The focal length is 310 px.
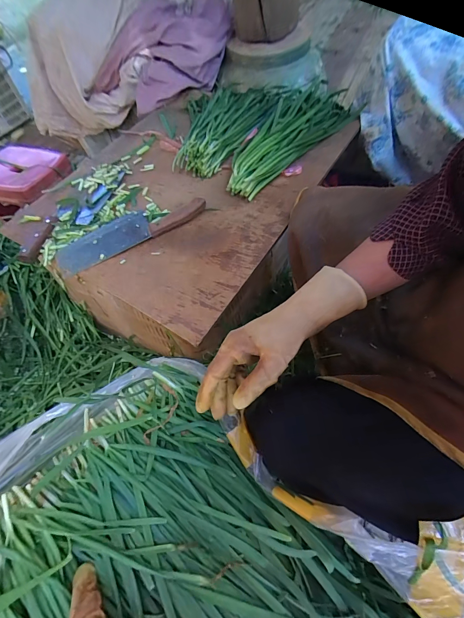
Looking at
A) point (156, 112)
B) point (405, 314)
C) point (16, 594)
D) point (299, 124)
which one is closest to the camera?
point (16, 594)

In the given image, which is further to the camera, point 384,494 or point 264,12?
point 264,12

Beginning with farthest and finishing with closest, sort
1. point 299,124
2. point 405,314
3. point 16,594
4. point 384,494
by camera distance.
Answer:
point 299,124 > point 405,314 > point 384,494 > point 16,594

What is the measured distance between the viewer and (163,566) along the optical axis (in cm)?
29.0

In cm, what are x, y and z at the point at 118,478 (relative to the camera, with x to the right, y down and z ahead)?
(-11.7, 17.4, 31.8)

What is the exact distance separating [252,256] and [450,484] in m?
0.393

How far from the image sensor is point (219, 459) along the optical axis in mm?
350

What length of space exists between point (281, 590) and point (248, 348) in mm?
221

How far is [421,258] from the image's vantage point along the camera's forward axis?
1.019 feet

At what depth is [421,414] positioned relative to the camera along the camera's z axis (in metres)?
0.316

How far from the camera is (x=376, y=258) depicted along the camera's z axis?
0.321 meters

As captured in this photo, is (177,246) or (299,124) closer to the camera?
(177,246)

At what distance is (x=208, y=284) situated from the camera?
51.7 centimetres

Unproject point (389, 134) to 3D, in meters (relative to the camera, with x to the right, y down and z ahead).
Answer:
(0.338, -0.373, 0.662)

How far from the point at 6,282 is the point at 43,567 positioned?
26.92 inches

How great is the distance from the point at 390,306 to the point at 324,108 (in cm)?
54.7

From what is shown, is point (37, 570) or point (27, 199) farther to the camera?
point (27, 199)

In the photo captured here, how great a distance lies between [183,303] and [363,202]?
307 mm

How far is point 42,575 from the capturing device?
24.8 cm

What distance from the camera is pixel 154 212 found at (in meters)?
0.624

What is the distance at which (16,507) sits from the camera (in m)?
0.284

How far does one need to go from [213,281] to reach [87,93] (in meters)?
0.909

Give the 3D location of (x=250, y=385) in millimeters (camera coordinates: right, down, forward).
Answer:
(18, 76, 308)
